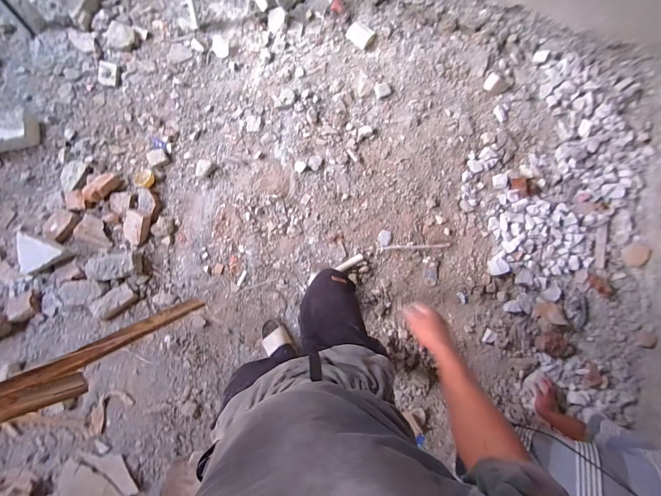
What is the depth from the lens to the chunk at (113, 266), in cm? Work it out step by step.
Opposite edges: (84, 270), (142, 262)
True span across the line of sight ≈ 25.1 cm
Span in pixels = √((142 − 84)² + (270 − 262)²) = 59 px
Focal length ≈ 290 px
Depth = focal length × true span ÷ span in pixels = 290 × 25.1 ÷ 59 = 123.4 cm
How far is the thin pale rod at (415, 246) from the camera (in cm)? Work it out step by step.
Opposite edges: (380, 248), (450, 245)
True span across the line of sight ≈ 34.7 cm
Span in pixels = √((450 − 380)² + (248 − 245)²) = 70 px
Depth = focal length × true span ÷ span in pixels = 290 × 34.7 ÷ 70 = 143.8 cm
